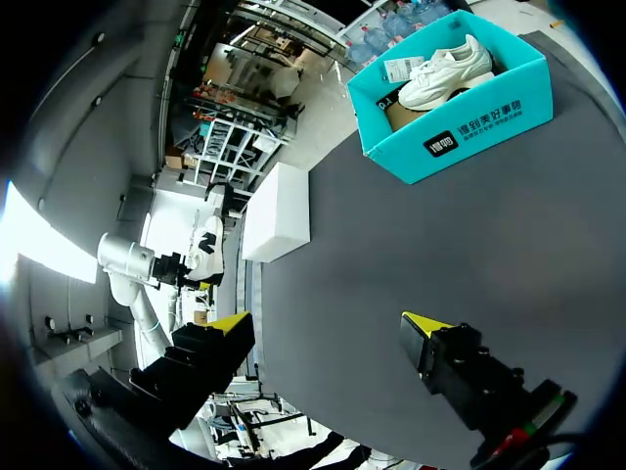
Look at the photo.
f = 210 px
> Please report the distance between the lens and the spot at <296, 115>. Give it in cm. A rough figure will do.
The depth is 324 centimeters.
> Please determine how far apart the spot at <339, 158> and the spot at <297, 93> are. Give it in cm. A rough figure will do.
The distance is about 424 centimeters.
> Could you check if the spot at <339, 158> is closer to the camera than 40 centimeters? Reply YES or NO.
NO
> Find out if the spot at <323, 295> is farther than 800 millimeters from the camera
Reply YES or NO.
NO
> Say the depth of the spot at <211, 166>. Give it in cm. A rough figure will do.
Around 415 centimeters.
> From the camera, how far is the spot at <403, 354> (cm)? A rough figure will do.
Its depth is about 37 centimeters.
